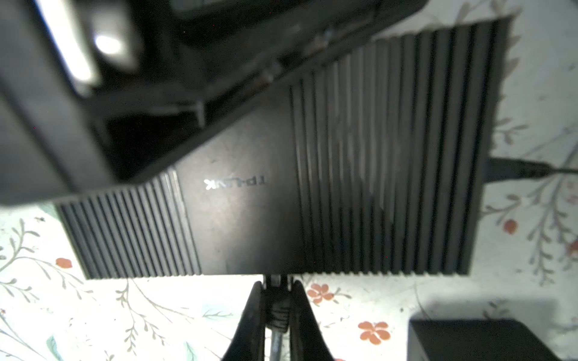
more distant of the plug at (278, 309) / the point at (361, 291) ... The point at (361, 291).
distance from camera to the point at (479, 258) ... 0.089 meters.
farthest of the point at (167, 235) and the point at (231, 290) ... The point at (231, 290).
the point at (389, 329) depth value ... 0.105 meters.
